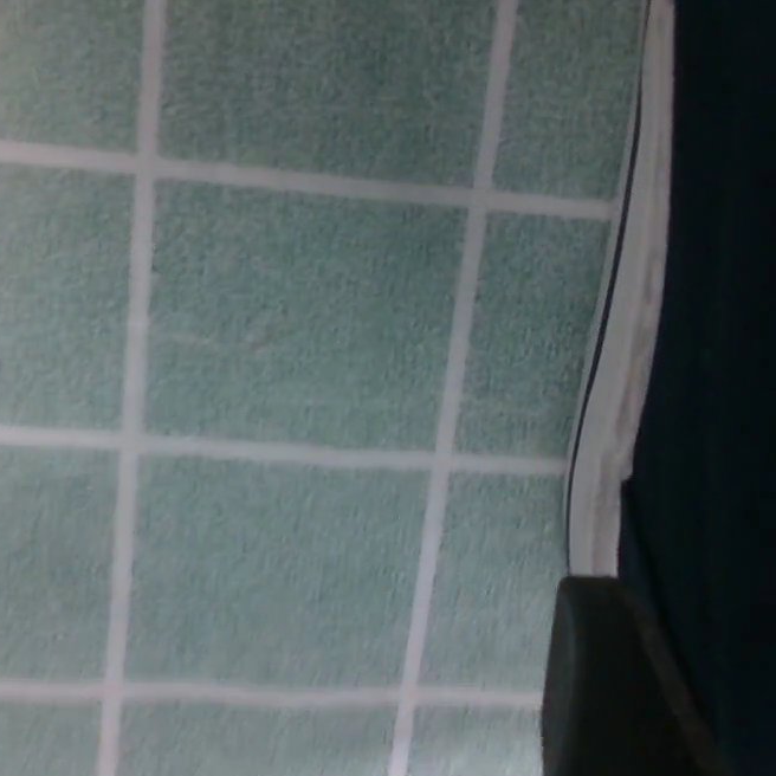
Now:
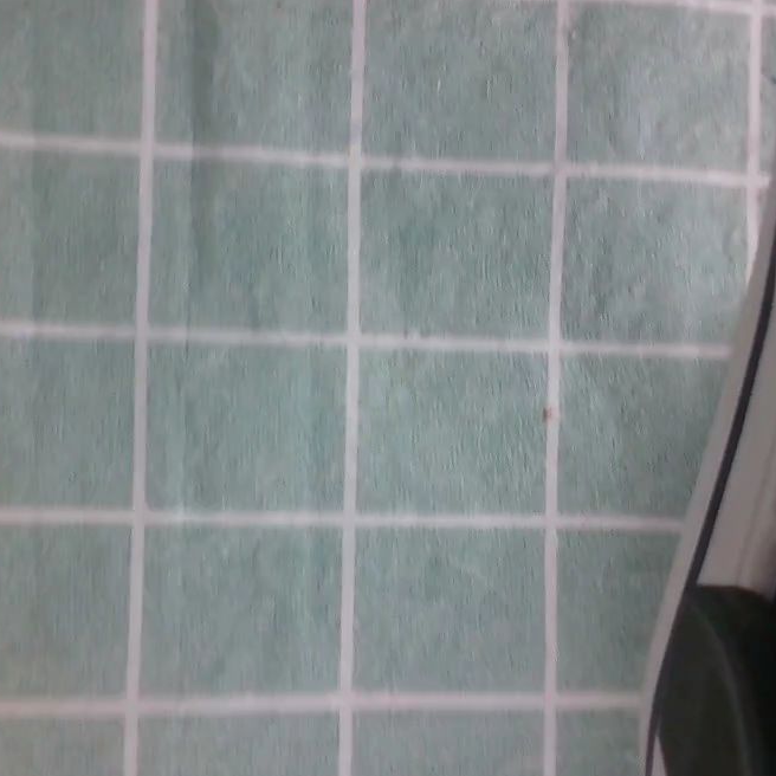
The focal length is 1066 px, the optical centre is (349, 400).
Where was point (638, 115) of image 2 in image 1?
out of view
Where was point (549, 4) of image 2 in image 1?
out of view
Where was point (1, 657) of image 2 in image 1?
out of view
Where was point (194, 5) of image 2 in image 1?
out of view
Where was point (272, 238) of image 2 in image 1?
out of view
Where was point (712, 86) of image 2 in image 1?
out of view
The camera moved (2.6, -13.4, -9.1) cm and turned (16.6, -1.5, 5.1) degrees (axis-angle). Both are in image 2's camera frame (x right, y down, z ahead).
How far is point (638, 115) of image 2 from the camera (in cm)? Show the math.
Match in image 1: out of view, so can't triangulate
Estimated depth ~ 25.3 cm
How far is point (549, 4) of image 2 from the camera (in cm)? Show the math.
Match in image 1: out of view, so can't triangulate
Estimated depth ~ 25.1 cm
